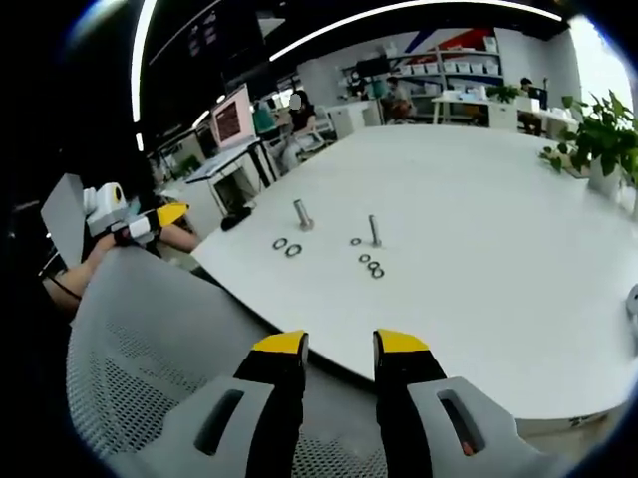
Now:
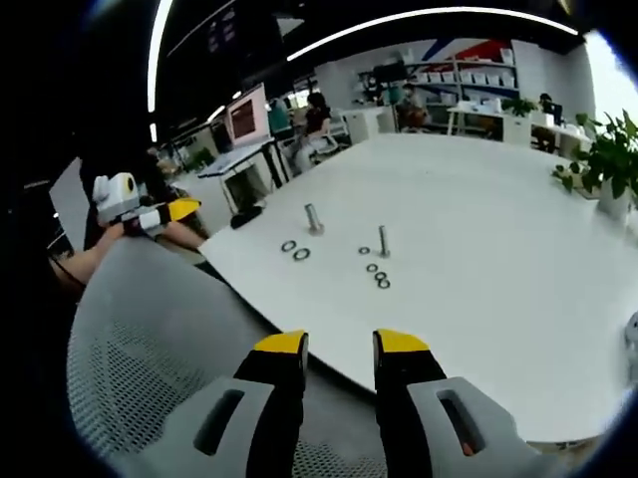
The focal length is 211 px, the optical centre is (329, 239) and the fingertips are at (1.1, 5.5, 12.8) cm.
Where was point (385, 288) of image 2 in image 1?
[379, 277]
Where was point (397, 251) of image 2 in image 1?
[388, 240]
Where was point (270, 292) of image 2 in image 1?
[265, 290]
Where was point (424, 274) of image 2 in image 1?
[417, 260]
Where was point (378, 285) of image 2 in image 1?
[372, 275]
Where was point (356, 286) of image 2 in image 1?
[349, 278]
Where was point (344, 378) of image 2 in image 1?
[344, 370]
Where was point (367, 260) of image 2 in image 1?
[359, 251]
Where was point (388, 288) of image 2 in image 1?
[382, 277]
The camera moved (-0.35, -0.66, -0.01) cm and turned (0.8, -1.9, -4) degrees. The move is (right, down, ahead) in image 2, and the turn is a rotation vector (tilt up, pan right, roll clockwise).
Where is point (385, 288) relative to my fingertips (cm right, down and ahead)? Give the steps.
Match in image 1: (379, 277)
Lens distortion: small
With the camera's turn undone = (379, 277) rotated by (-0.8, 1.9, 4) degrees = (384, 284)
Disparity in y = 284 - 288 = -4 px, too small to triangulate
Depth by eye ≈ 30.2 cm
Right of the camera ≈ 8.3 cm
Down from the camera ≈ 7.3 cm
Offset = (right, down, depth) - fingertips = (8.3, 7.3, 30.2) - (1.1, 5.5, 12.8) = (7.2, 1.8, 17.4) cm
Would the fingertips close on that exact spot? no
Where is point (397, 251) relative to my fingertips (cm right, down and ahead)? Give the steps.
Match in image 1: (388, 240)
Lens distortion: small
With the camera's turn undone = (388, 240) rotated by (-0.8, 1.9, 4) degrees = (395, 247)
Disparity in y = 247 - 251 = -4 px, too small to triangulate
Depth by eye ≈ 35.5 cm
Right of the camera ≈ 11.8 cm
Down from the camera ≈ 2.0 cm
Offset = (right, down, depth) - fingertips = (11.8, 2.0, 35.5) - (1.1, 5.5, 12.8) = (10.7, -3.5, 22.7) cm
Would the fingertips close on that exact spot? no
